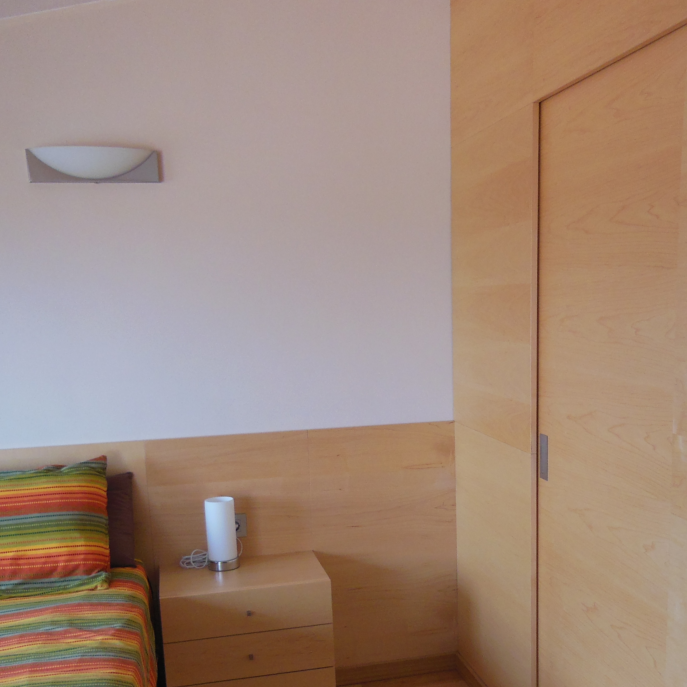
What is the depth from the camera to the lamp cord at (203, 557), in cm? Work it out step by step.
Opposite edges: (180, 566), (242, 551)
Physical size across the line of sight ≈ 23.1 cm
Size in the image = √((242 − 180)² + (566 − 551)²) = 64 px
Focal length ≈ 880 px
Distance from the camera = focal length × physical size ÷ size in the image = 880 × 23.1 ÷ 64 = 317.6 cm
